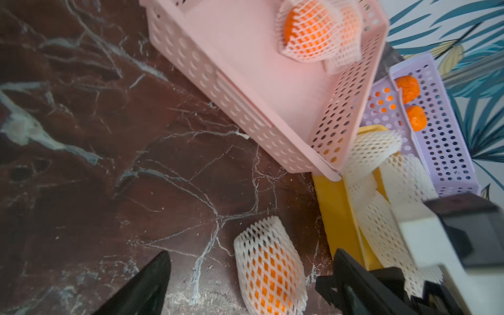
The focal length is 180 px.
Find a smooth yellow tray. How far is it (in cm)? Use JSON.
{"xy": [344, 233], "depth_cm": 23.6}
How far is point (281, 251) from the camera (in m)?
0.190
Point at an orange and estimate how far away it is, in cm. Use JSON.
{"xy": [415, 113], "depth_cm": 42.4}
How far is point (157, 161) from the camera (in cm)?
18.5
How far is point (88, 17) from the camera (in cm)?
17.7
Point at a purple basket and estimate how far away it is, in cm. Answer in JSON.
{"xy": [440, 147], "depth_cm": 45.8}
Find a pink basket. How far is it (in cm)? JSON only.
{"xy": [296, 107], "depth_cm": 29.1}
